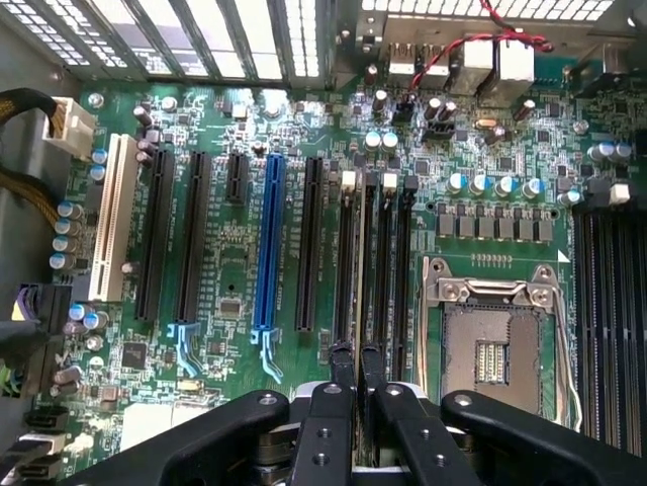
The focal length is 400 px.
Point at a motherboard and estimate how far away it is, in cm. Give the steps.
Pixel: (297, 223)
Endpoints: (55, 280), (574, 261)
Apparent size = √((574 - 55)² + (280 - 261)²) = 519 px
Real size ≈ 27.2 cm
Depth = focal length · real size / apparent size = 400 · 27.2 / 519 = 21.0 cm
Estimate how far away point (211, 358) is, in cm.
20.2
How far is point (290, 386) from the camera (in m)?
0.20
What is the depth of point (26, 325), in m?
0.15
